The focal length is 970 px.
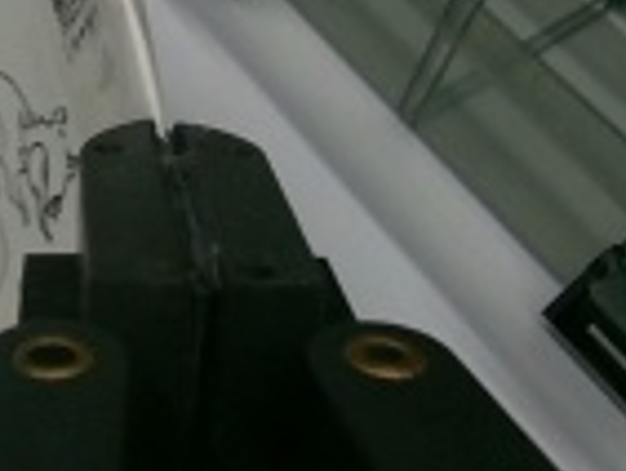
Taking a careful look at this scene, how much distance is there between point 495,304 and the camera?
0.197m

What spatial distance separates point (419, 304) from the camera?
0.634 ft

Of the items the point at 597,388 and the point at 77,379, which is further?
the point at 597,388

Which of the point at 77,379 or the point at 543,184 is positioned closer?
the point at 77,379

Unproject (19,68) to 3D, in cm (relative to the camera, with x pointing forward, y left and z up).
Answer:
(13.3, 4.2, 2.4)

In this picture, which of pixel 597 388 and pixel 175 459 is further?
pixel 597 388

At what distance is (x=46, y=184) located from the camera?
0.127 metres

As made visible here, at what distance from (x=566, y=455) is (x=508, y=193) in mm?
48

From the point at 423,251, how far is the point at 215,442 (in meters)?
0.124

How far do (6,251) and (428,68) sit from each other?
9.2 cm

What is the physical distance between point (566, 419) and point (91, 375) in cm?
13.6

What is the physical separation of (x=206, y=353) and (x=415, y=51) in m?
0.128

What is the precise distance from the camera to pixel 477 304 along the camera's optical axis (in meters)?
0.196

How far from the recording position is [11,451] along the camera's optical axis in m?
0.060

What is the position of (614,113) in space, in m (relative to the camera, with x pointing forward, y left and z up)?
(0.225, -0.062, 0.027)

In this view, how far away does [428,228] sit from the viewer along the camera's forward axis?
0.202m

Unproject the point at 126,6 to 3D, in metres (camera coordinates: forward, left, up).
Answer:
(0.102, 0.020, 0.025)

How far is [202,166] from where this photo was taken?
93 millimetres

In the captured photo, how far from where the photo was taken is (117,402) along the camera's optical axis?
0.218ft

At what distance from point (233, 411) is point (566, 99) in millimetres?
111

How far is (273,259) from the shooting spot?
81 mm
